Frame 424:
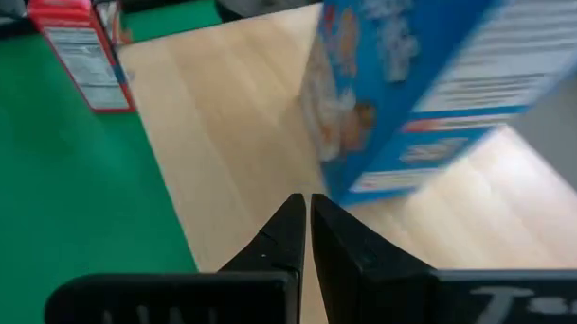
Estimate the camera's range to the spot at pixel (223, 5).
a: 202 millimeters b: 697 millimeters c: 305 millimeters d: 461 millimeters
c: 305 millimeters
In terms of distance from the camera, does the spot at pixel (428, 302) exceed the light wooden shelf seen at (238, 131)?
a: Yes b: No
b: No
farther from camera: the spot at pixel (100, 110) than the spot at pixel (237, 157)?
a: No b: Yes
b: Yes
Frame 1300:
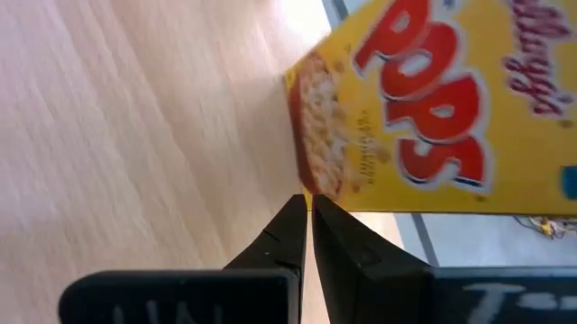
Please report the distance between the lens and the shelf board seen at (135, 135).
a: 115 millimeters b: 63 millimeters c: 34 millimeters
a: 115 millimeters
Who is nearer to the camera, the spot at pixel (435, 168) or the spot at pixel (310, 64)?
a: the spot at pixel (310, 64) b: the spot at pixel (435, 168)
b: the spot at pixel (435, 168)
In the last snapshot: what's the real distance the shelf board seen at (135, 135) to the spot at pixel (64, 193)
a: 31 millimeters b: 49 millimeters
a: 31 millimeters
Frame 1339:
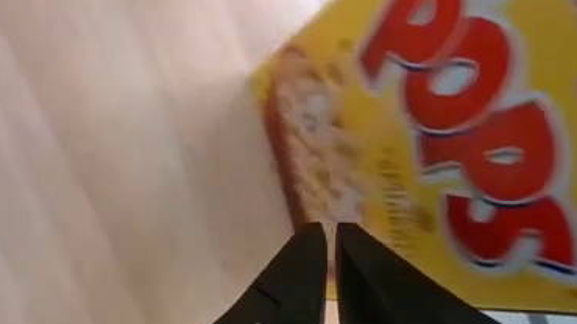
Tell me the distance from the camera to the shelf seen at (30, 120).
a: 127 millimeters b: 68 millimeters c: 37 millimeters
a: 127 millimeters
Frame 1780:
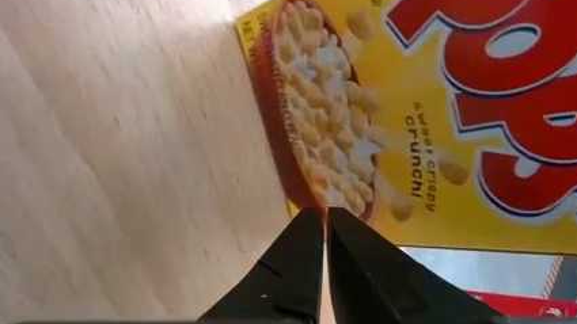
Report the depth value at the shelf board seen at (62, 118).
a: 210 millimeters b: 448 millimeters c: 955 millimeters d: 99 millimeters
d: 99 millimeters
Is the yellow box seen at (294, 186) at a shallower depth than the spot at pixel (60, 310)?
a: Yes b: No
b: No
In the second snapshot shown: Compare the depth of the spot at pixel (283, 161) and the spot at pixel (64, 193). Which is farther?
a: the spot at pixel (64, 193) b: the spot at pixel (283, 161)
b: the spot at pixel (283, 161)
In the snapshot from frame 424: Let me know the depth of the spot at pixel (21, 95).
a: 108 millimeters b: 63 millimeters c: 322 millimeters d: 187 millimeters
c: 322 millimeters
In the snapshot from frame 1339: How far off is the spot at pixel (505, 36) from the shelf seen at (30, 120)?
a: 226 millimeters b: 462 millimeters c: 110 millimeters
c: 110 millimeters
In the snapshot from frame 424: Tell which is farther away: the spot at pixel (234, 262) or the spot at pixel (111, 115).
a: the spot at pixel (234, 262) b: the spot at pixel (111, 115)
b: the spot at pixel (111, 115)
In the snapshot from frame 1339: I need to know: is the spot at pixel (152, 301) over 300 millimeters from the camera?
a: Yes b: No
b: No
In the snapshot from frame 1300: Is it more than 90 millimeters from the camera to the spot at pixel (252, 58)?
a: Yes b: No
a: Yes
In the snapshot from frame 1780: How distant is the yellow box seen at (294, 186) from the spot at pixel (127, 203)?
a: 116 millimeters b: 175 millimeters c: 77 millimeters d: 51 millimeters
d: 51 millimeters
